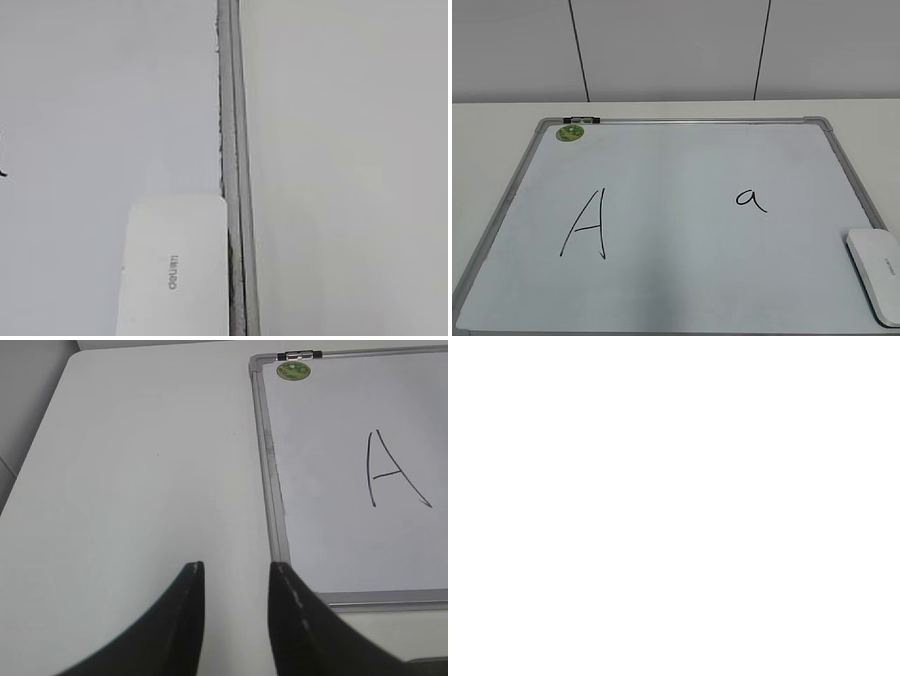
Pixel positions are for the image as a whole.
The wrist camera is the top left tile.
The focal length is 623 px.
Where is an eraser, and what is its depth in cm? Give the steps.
Position in the image: (175, 296)
Opposite edges: (119, 297), (228, 297)
Size in pixels = 228 - 119 = 109 px
Real size ≈ 6.1 cm
Distance from the camera = focal length · real size / size in pixels = 623 · 6.1 / 109 = 34.9 cm
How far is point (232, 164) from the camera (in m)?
0.43
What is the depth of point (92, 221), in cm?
41.6
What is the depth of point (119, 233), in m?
0.41
